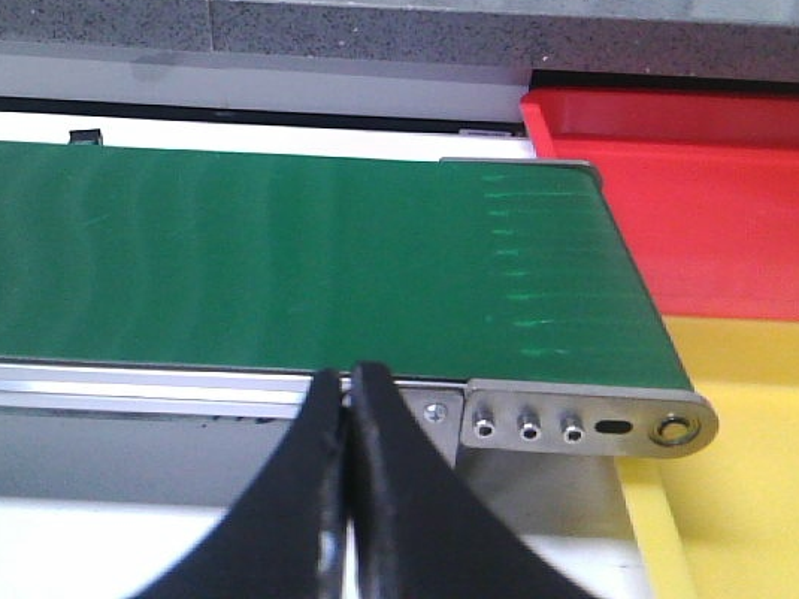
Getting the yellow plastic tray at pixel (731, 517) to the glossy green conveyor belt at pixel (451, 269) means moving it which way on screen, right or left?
Left

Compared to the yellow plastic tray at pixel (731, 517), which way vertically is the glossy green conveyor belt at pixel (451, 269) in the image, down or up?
Up

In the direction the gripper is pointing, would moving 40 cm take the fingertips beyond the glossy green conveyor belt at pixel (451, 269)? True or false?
True

